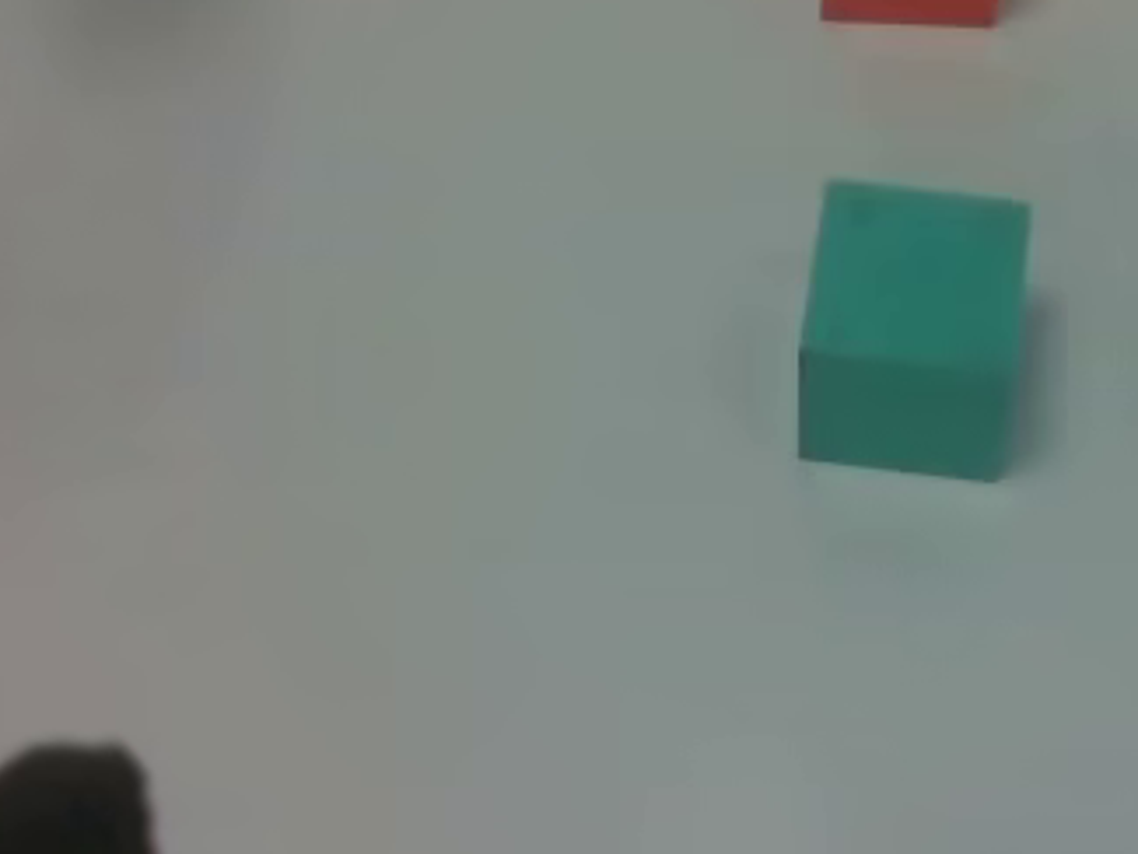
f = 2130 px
To fit around the green cube, the fingers should spread 0.039m.
The camera is separated from the green cube by 0.385m.
